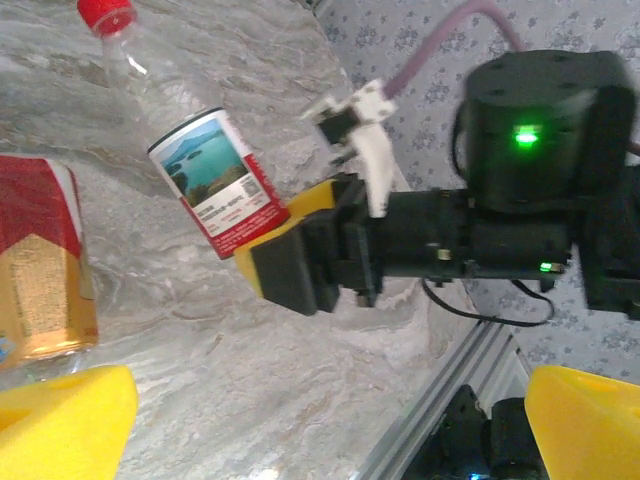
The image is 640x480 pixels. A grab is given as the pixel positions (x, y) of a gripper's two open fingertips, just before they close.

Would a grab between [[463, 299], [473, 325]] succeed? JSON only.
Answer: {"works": false, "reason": "off_balance"}

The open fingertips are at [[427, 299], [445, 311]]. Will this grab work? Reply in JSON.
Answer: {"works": false, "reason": "too_narrow"}

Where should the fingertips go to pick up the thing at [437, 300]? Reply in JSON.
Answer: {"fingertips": [[449, 300], [449, 327]]}

